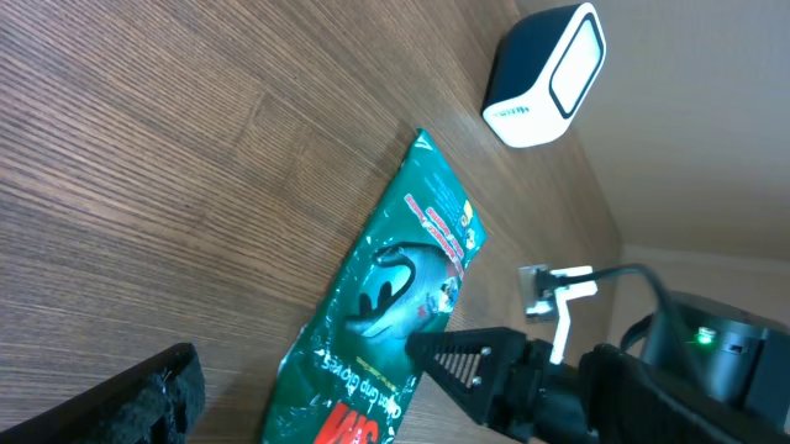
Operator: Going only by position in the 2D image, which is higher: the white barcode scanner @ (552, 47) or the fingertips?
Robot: the white barcode scanner @ (552, 47)
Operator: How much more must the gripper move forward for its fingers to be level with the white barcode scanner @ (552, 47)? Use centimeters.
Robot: 32.2 centimeters
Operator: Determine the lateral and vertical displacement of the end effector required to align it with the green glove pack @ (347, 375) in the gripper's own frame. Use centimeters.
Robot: left: 3.2 centimeters, down: 13.6 centimeters
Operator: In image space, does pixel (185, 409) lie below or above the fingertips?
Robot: below
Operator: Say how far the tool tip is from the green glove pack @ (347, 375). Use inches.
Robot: 7.4 inches
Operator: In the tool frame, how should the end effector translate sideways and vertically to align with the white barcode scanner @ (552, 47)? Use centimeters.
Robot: right: 14.1 centimeters, up: 5.7 centimeters
